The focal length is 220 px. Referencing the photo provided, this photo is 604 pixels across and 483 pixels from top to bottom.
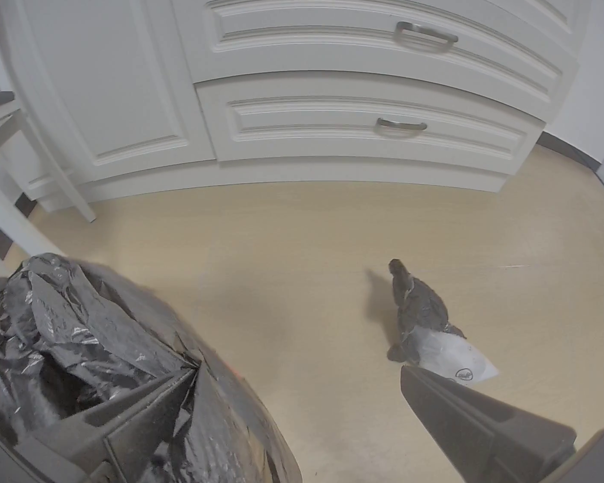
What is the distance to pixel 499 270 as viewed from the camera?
0.40 metres

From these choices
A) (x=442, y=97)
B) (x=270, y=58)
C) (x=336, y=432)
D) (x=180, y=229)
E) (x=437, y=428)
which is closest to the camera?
(x=437, y=428)

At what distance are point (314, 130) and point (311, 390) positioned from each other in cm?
47.2

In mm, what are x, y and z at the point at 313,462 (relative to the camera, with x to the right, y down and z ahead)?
(18, 300, 220)

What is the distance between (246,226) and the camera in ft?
1.56

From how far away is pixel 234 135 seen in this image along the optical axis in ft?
1.44

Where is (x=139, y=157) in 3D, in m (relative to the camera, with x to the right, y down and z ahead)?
(-0.392, -0.212, 0.453)

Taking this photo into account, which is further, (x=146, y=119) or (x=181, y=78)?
(x=146, y=119)

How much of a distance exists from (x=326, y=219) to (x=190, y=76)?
39.1 centimetres

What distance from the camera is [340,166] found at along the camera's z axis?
522 millimetres

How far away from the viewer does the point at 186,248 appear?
1.449 ft

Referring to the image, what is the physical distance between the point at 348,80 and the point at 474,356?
1.569 feet

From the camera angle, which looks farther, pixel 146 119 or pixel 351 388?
pixel 146 119

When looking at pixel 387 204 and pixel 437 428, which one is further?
pixel 387 204

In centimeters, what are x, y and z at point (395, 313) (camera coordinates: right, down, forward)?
(16.2, 12.1, 35.4)

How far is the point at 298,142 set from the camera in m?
0.46

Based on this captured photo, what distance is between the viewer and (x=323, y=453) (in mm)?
228

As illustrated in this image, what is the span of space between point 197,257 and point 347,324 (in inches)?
12.57

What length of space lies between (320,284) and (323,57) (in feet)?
1.28

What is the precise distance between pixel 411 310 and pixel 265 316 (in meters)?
0.23

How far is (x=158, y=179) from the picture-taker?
0.52 meters

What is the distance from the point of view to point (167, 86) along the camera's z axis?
1.100ft

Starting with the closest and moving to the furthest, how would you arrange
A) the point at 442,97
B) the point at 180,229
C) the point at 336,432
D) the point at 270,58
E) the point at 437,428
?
1. the point at 437,428
2. the point at 336,432
3. the point at 270,58
4. the point at 442,97
5. the point at 180,229
